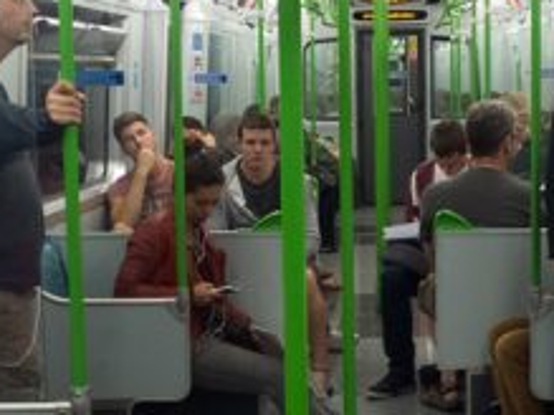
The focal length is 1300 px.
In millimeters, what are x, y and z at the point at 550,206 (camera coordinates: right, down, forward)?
(963, -4, 4554)

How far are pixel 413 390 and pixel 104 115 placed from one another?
222 cm

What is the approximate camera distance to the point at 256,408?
5.83 m

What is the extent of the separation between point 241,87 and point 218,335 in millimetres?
6221

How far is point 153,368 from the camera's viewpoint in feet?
16.4

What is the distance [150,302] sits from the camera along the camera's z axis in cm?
495

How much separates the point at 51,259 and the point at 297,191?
257cm

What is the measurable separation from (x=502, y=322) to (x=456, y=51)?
288 inches

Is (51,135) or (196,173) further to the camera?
(196,173)

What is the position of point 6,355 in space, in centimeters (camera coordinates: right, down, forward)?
(-79, 43, 387)

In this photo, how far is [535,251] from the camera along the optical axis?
515 centimetres

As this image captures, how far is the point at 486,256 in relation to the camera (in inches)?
218

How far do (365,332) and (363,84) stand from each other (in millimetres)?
6587

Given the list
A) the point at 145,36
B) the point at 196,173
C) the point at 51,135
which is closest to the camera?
the point at 51,135

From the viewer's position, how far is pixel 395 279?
7.10 meters

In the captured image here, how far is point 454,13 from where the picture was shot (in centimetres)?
1384

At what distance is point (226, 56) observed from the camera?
1100cm

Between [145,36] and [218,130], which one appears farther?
[218,130]

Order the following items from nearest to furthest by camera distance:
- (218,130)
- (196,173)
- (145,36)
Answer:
1. (196,173)
2. (145,36)
3. (218,130)

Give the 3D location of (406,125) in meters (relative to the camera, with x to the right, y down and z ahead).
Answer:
(1.56, -0.99, 15.64)

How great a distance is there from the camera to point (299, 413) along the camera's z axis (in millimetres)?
2327

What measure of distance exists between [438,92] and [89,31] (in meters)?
10.7
